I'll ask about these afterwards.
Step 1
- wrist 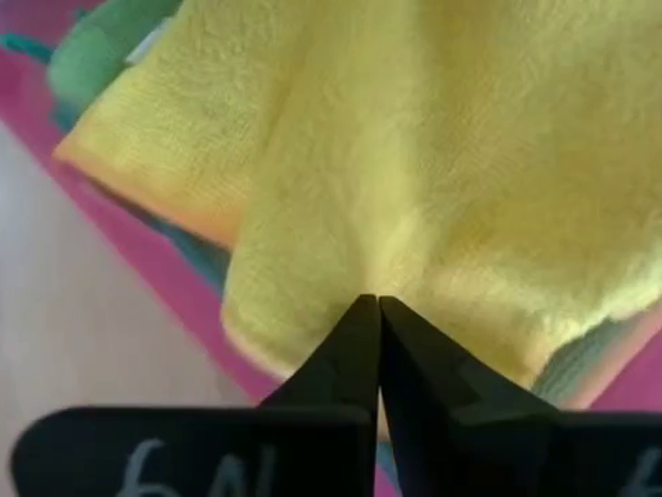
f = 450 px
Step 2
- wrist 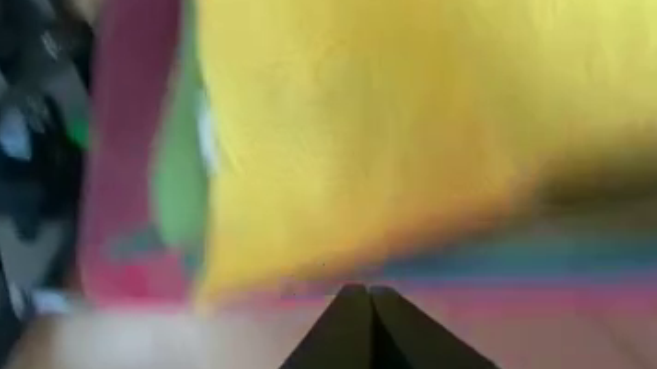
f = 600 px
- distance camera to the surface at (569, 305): 16 cm
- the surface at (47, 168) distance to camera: 31 cm
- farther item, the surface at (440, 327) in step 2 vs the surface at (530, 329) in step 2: the surface at (530, 329) in step 2
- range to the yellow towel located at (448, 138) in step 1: 13 cm
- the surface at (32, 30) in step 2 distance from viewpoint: 32 cm
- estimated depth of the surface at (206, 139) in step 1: 14 cm
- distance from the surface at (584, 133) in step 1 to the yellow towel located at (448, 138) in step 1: 4 cm
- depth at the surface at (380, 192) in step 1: 13 cm
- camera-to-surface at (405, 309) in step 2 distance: 9 cm
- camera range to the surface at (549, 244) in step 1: 12 cm
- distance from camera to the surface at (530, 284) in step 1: 12 cm
